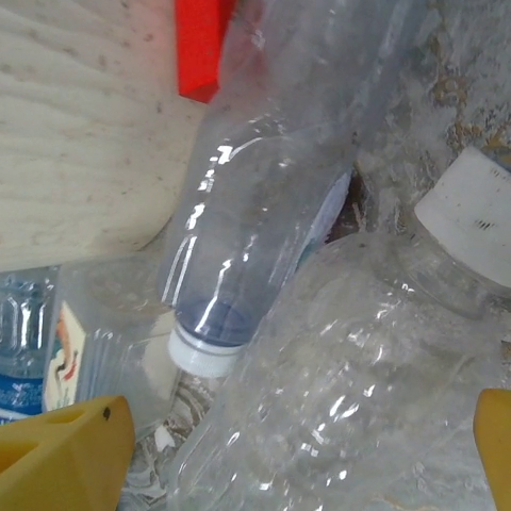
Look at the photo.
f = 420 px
From the end effector fingertips to the red block at pixel column 202, row 20 it is 158 mm.
